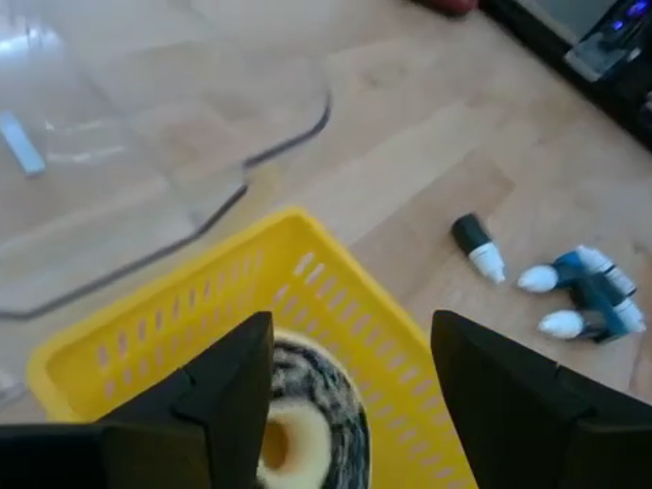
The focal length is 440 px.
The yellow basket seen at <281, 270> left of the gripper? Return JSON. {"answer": true}
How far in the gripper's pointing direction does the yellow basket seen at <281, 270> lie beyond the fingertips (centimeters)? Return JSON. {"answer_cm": 7.8}
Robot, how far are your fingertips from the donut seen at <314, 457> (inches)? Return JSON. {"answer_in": 2.5}
